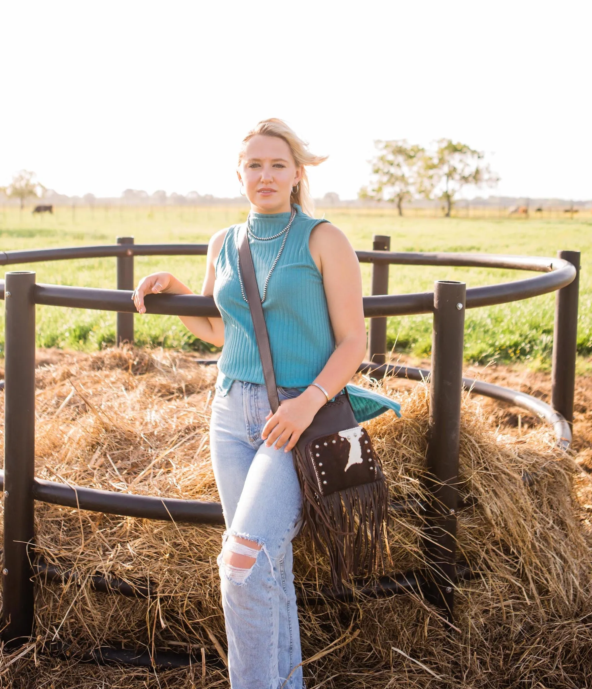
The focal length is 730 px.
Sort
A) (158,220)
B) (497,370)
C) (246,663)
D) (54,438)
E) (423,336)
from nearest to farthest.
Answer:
(246,663) < (54,438) < (497,370) < (423,336) < (158,220)

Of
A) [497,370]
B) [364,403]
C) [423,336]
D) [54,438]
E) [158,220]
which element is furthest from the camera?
[158,220]

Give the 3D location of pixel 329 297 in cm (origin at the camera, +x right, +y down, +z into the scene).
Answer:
(9, -12, 188)

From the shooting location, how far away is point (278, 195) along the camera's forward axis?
6.49 ft

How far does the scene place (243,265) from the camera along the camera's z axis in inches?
76.5

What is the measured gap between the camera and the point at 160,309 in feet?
6.30

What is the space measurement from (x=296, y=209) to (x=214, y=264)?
0.98ft

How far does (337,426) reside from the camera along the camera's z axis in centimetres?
177

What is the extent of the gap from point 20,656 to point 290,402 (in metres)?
1.08

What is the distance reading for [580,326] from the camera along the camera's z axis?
6.61 m

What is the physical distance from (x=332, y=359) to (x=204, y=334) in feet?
1.81

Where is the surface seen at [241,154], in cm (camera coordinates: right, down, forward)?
(-15, -53, 204)

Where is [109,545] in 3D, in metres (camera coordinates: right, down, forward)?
(-0.54, 0.59, 2.13)

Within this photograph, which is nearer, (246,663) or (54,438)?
(246,663)

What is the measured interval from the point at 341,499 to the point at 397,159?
68.6m

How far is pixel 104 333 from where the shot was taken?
621 cm

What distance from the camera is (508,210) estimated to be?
6794 centimetres

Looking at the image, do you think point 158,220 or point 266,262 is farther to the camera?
point 158,220

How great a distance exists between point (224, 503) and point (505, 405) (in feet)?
9.17

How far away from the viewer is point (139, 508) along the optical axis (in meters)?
1.98

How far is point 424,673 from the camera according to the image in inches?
79.2

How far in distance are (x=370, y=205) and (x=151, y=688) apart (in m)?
74.0

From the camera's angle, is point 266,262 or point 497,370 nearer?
point 266,262
